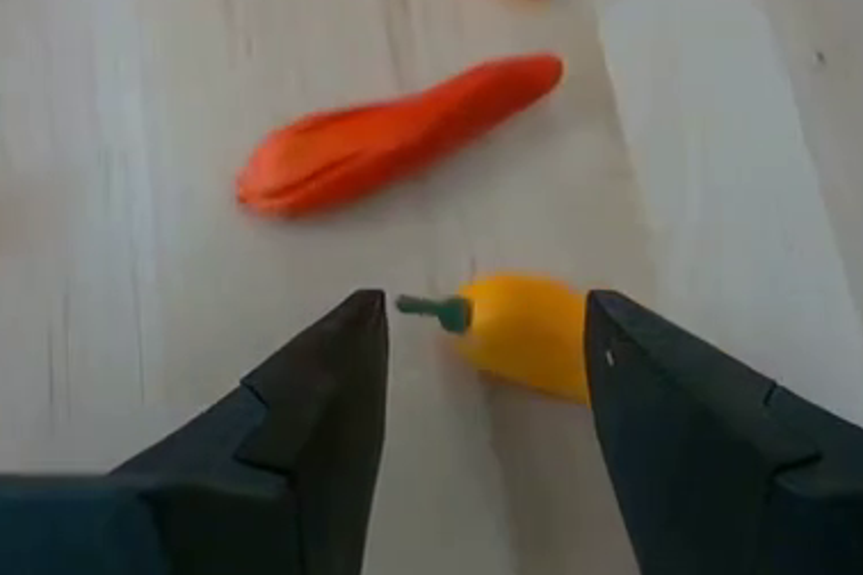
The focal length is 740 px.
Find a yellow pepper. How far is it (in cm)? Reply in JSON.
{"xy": [519, 331], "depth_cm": 11.9}
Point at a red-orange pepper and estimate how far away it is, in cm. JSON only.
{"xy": [396, 135], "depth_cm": 12.1}
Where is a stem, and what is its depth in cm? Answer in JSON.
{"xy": [457, 316], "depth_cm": 12.0}
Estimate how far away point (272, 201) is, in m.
0.117
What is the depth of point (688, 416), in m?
0.073
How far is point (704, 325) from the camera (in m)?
0.138
